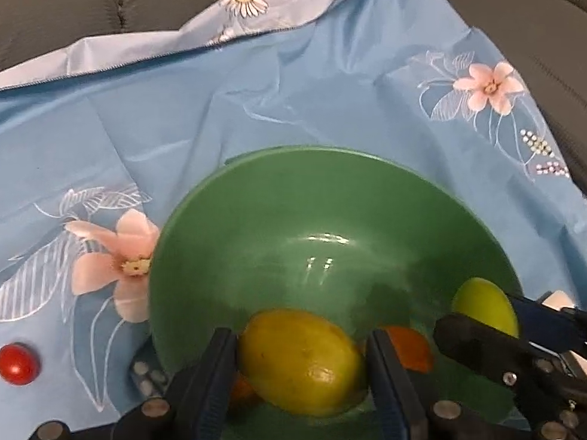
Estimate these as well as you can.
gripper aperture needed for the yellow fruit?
~39mm
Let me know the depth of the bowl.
~214mm
